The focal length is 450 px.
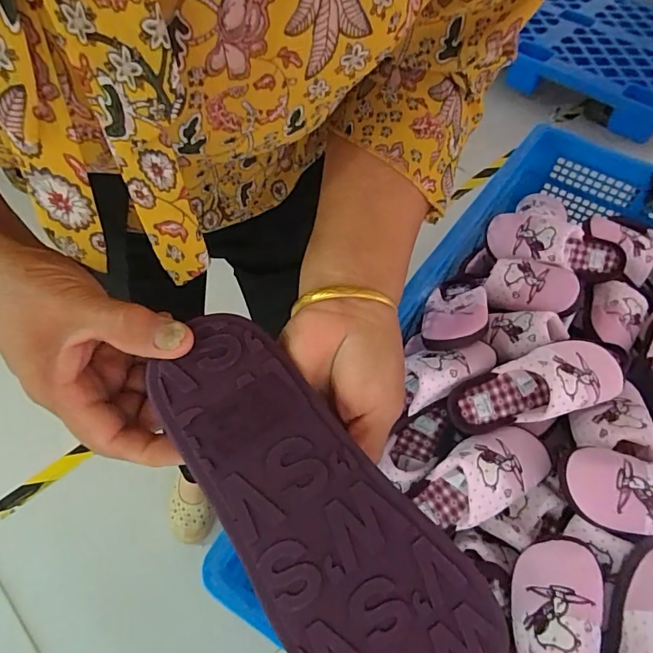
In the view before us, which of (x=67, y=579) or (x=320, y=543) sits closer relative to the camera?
(x=320, y=543)

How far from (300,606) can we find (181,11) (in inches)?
9.97

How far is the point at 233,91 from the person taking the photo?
210 mm

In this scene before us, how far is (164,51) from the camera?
0.540ft

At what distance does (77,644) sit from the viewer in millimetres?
779

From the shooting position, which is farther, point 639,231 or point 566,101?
point 566,101

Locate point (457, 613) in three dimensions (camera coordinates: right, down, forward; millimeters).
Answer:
(69, 151, 219)

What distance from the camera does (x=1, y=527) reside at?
2.959ft

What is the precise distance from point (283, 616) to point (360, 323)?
15.6cm

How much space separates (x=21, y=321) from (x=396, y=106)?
243mm

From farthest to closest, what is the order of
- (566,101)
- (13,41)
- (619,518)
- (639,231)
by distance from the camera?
(566,101)
(639,231)
(619,518)
(13,41)

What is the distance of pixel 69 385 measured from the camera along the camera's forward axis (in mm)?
229

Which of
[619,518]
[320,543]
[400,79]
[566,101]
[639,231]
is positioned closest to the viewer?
[320,543]

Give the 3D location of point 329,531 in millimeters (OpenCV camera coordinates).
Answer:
(1, 106, 221)

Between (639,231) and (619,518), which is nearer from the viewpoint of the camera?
(619,518)

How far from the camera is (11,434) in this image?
990 millimetres

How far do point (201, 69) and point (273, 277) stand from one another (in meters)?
0.466

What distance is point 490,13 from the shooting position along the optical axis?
0.264 m

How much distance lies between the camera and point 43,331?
0.225m

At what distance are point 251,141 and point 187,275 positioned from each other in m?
0.078

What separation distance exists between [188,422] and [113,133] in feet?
0.433

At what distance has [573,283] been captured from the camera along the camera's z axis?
75.2cm

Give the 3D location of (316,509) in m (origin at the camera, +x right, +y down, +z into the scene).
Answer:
(-0.005, 0.096, 0.223)
